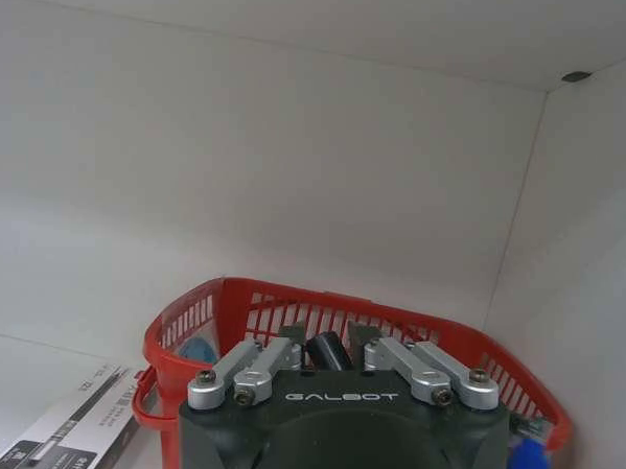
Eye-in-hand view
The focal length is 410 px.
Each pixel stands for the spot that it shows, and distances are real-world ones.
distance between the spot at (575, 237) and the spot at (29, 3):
0.48 meters.
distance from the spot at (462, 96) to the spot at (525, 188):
0.10 meters.
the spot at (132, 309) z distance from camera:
0.40 meters.
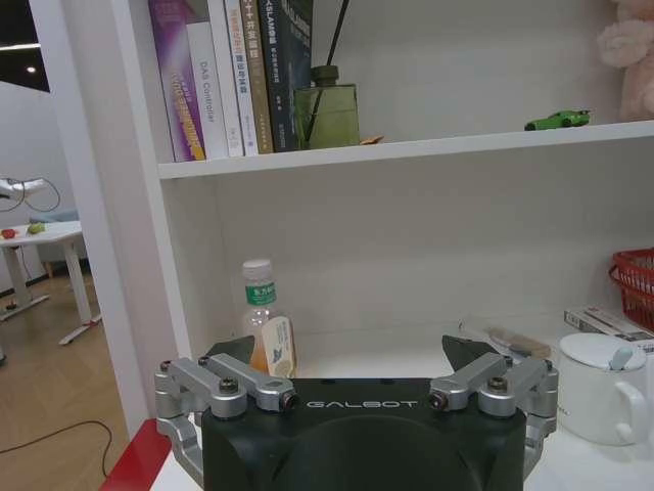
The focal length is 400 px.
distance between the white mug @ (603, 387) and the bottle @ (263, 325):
0.40 meters.
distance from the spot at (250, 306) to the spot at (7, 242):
3.02 meters.
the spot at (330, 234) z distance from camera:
0.75 meters.
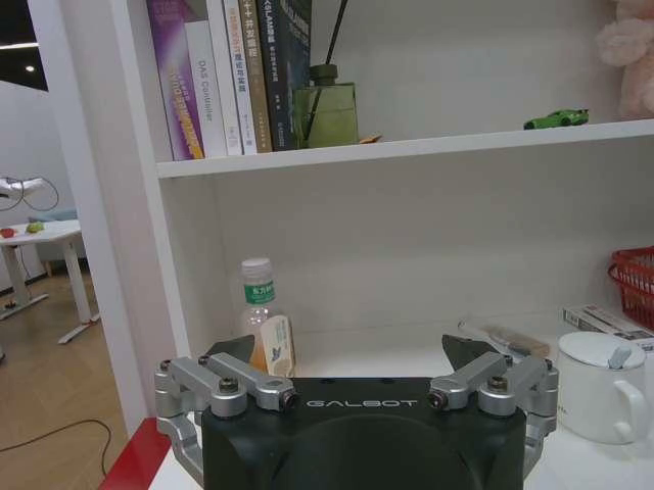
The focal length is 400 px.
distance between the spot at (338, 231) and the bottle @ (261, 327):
0.27 meters.
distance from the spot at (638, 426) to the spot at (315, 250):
0.52 meters.
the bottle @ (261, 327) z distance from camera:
0.54 meters.
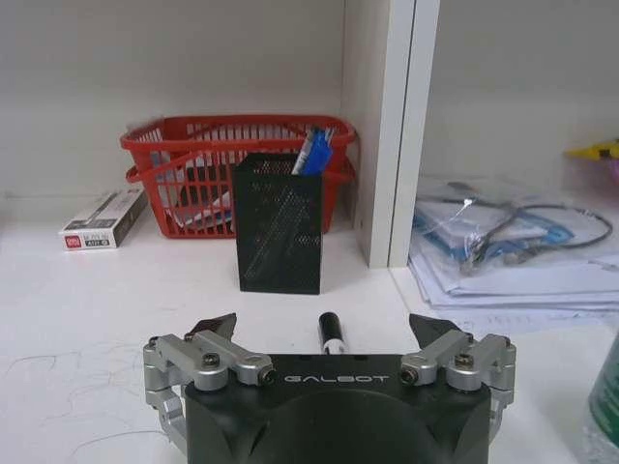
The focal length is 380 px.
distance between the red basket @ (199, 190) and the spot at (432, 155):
0.37 meters.
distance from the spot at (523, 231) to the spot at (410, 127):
0.17 meters.
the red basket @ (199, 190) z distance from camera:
0.40 meters.
